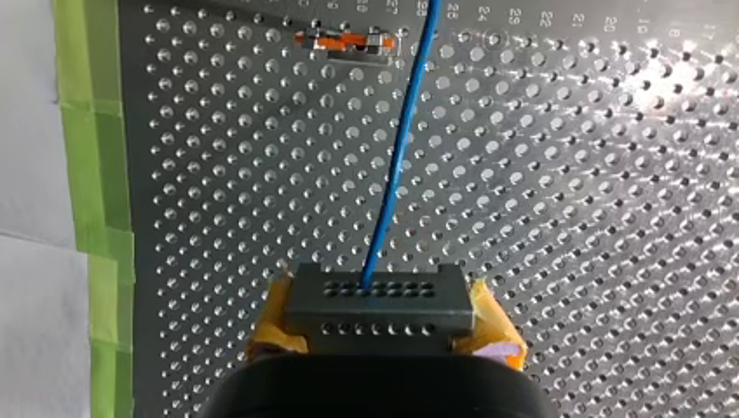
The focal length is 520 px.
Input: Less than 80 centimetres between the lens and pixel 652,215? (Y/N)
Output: Y.
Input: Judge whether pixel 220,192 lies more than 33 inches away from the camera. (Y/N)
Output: N.
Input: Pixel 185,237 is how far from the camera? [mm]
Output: Looks like 422 millimetres.
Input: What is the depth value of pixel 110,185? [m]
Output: 0.416 metres or so.
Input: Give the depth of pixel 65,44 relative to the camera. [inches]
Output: Looks like 15.2 inches.
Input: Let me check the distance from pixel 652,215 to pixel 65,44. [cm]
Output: roughly 43.9 centimetres
